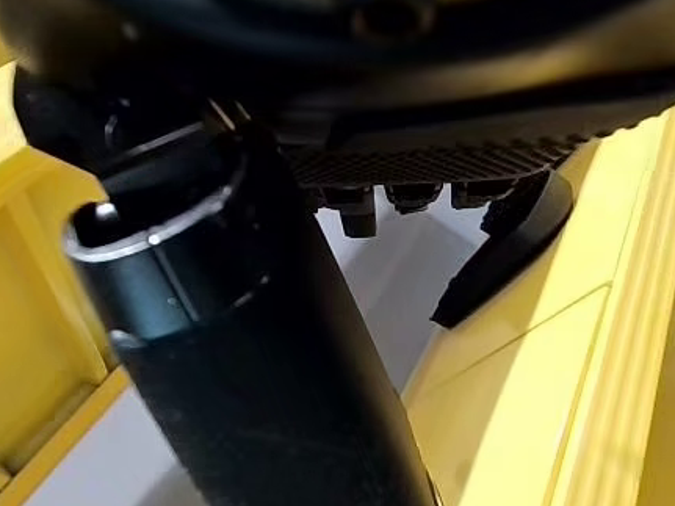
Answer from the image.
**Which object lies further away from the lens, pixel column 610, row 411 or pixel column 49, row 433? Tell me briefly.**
Pixel column 49, row 433 is further.

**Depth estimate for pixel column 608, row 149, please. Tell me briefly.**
That's 540mm.

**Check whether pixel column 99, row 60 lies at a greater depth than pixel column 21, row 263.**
No

